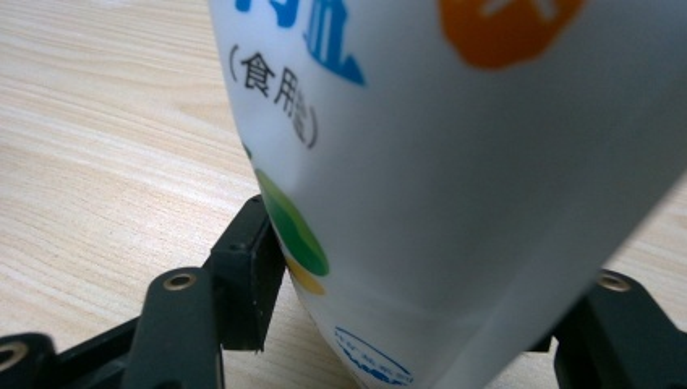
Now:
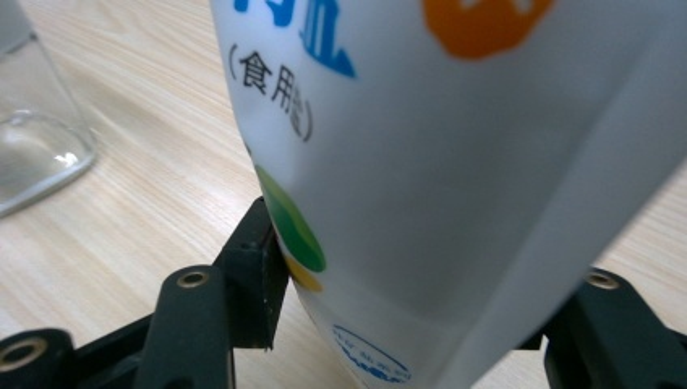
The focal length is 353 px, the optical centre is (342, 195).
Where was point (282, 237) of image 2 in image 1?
on the gripper
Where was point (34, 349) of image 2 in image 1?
on the gripper
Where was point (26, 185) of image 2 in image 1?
out of view
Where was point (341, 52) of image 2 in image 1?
moved
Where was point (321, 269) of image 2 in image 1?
on the gripper
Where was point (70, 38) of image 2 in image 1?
out of view
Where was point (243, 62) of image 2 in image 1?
on the gripper
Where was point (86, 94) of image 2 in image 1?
out of view
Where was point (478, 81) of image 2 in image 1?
moved
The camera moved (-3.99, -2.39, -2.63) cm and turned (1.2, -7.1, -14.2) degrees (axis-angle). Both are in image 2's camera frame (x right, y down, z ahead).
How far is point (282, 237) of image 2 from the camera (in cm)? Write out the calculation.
In image 1: it moves with the camera, so can't triangulate
Estimated depth ≈ 7.3 cm
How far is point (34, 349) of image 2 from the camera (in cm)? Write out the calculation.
In image 1: it moves with the camera, so can't triangulate
Estimated depth ≈ 5.7 cm
